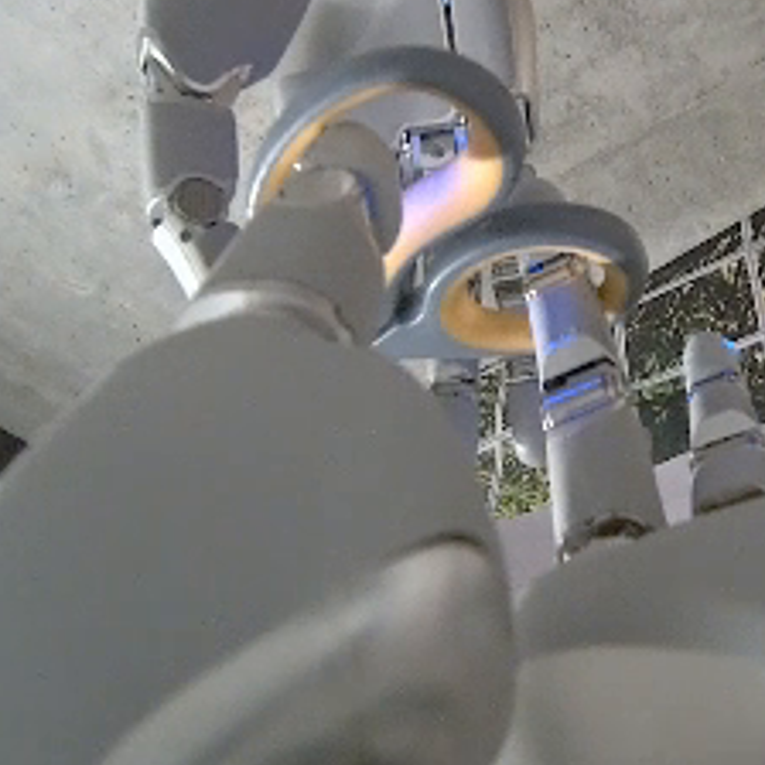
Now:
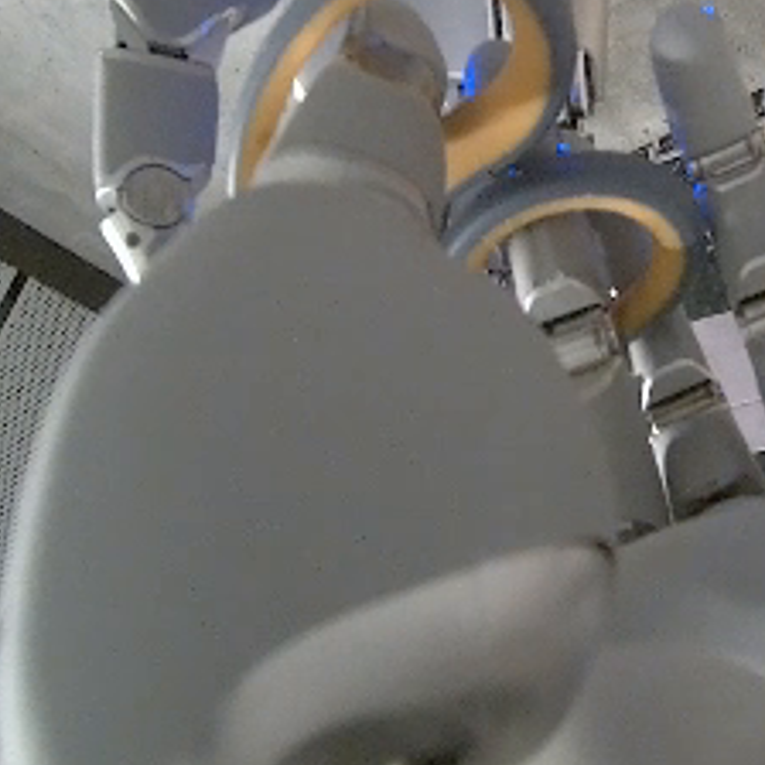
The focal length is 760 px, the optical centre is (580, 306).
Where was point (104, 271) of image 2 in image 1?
hidden
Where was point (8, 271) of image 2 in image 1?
out of view
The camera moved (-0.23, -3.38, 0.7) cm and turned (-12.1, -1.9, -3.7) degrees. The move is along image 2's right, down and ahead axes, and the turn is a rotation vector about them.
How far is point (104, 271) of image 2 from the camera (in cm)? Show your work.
Match in image 1: hidden, so can't triangulate
Depth by eye ≈ 146.7 cm
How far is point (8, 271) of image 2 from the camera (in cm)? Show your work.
Match in image 1: out of view, so can't triangulate
Depth by eye ≈ 132.7 cm
